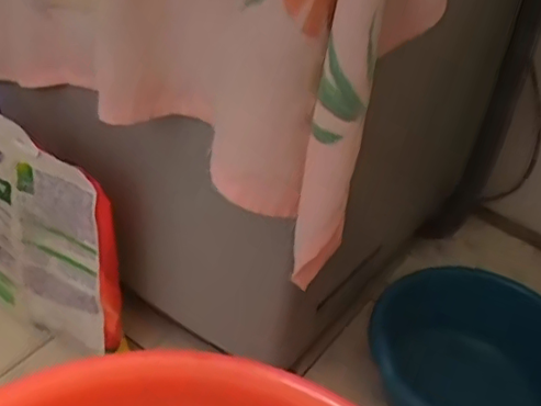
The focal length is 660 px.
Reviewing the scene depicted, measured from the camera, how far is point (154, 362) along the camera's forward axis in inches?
16.34

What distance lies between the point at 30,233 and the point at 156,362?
0.429m

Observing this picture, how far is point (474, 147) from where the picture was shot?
110.5 centimetres

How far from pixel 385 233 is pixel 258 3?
104.0 centimetres

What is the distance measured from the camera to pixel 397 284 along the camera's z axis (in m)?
0.928

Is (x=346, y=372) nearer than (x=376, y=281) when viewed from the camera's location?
Yes

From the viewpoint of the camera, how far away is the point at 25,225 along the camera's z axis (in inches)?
30.60

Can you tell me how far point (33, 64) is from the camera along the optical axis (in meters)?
0.707

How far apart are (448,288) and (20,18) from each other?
642 mm

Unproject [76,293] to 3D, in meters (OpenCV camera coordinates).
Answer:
(-0.232, 0.108, 0.782)

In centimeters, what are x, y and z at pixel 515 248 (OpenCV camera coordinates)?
(42.1, 7.8, 114.0)

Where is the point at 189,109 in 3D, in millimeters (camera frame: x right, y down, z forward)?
(-75, -87, 606)

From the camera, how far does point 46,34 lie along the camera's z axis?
684mm

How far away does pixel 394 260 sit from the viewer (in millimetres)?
1050

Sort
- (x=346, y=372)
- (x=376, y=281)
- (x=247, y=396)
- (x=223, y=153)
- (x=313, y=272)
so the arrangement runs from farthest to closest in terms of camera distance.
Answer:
(x=376, y=281), (x=346, y=372), (x=313, y=272), (x=223, y=153), (x=247, y=396)

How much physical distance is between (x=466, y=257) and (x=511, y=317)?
0.721 ft

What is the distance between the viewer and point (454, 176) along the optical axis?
1.204 metres

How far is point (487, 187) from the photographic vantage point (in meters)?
1.215

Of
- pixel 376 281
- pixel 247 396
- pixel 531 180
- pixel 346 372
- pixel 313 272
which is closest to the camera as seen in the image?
pixel 247 396

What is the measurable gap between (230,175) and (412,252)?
0.617 metres

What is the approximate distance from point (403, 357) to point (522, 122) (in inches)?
15.43

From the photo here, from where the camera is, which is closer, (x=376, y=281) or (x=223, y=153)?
(x=223, y=153)

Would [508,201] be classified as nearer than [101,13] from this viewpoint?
No
